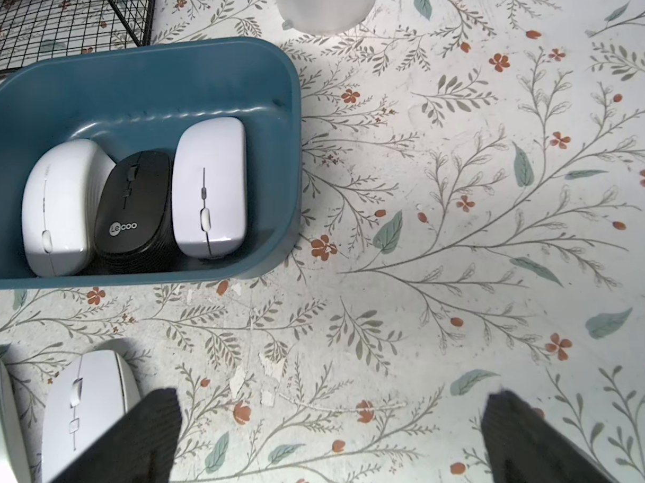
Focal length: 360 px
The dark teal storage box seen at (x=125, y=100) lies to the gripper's left.
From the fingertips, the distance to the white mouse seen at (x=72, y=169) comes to 0.284 metres.
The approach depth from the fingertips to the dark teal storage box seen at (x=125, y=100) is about 0.247 metres.
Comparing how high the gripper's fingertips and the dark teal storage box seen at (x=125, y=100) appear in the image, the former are lower.
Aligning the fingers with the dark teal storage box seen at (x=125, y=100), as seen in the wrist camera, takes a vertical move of 0.027 metres up.
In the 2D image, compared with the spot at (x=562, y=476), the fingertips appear higher.
